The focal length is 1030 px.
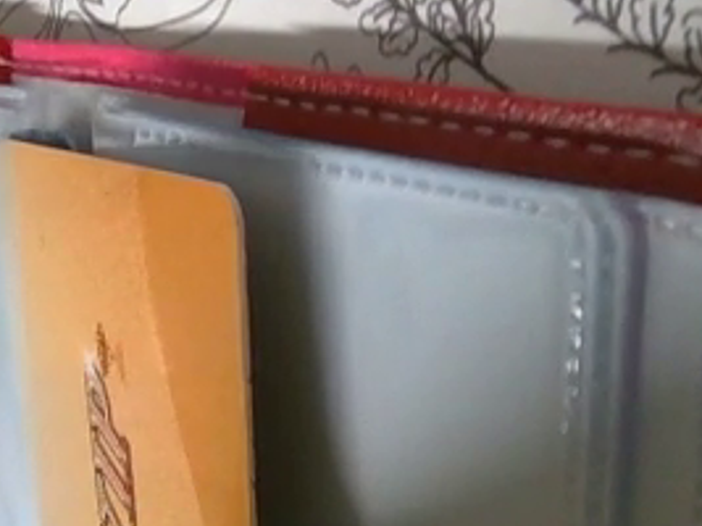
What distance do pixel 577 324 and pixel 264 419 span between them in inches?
1.46

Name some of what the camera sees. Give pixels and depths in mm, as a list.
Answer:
- orange VIP card (140, 430): 103 mm

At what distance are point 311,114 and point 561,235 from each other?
0.03m

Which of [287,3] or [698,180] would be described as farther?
[287,3]

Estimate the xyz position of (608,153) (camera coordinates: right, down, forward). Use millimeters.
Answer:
(18, -8, 75)

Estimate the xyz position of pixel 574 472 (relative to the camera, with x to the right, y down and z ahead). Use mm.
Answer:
(17, 16, 79)

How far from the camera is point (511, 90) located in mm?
81

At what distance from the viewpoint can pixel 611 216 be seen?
0.07 metres

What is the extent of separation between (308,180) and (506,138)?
0.066 feet

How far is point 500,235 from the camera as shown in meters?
0.08

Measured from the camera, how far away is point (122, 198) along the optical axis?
0.10 m

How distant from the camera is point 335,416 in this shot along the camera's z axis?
9.5cm

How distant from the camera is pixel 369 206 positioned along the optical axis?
88 mm

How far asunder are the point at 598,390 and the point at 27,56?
0.08m

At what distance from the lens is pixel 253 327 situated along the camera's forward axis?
0.329ft

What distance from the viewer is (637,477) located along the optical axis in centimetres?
7.6

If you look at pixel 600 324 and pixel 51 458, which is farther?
pixel 51 458
